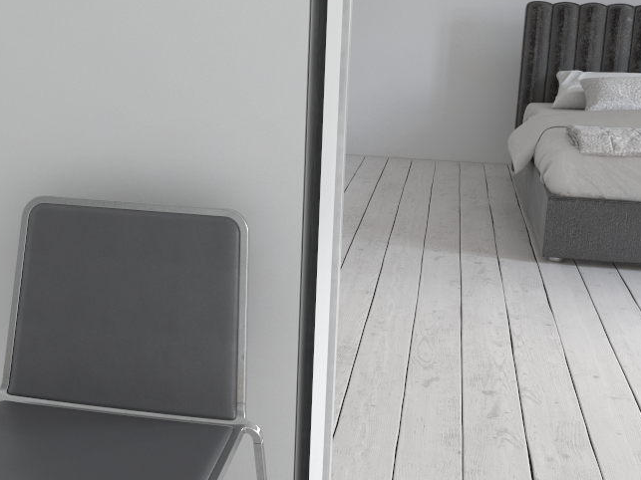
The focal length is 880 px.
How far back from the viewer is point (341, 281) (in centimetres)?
372

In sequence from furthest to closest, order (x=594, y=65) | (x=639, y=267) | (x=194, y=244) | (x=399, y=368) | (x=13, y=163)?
(x=594, y=65) → (x=639, y=267) → (x=399, y=368) → (x=13, y=163) → (x=194, y=244)

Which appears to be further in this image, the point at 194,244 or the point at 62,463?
the point at 194,244

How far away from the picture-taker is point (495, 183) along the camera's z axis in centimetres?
581

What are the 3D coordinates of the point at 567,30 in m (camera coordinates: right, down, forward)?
(1.59, -1.35, 5.72)

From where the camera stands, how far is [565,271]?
3984 millimetres

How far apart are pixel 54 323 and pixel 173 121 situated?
424 mm

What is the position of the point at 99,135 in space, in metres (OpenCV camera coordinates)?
(-0.42, -0.20, 1.65)

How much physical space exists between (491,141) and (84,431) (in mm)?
5375

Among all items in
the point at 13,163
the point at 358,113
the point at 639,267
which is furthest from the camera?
the point at 358,113

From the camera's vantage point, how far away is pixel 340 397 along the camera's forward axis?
265 cm

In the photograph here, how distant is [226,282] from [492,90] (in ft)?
17.0

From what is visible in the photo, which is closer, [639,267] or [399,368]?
[399,368]

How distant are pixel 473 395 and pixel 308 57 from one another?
1478mm

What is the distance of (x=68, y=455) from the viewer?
138cm

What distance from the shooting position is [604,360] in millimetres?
3024

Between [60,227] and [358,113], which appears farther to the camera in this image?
[358,113]

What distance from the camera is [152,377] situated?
5.09 feet

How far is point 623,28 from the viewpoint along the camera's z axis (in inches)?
223

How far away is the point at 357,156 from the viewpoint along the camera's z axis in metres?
6.59

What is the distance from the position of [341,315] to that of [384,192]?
220 cm

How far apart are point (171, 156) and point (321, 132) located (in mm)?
318

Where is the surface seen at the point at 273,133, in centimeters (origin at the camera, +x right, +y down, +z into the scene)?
(-9, -19, 160)
